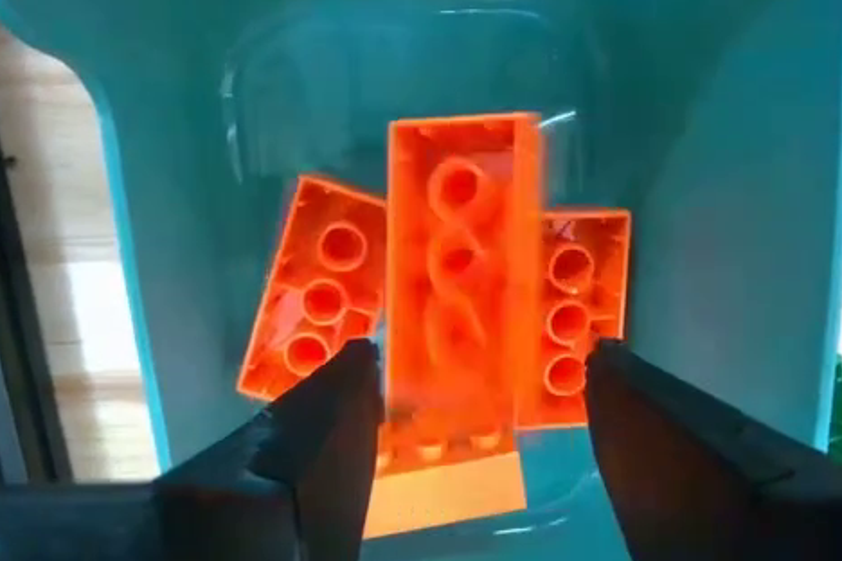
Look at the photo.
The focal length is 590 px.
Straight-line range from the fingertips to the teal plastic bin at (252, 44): 11.2cm.
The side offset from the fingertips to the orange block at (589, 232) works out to 3.3cm right.
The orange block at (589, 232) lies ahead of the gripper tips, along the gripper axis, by 5.9cm.
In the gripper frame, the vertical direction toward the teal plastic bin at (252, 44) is up.
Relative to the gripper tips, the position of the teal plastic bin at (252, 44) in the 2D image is higher.
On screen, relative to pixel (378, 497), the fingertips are higher.
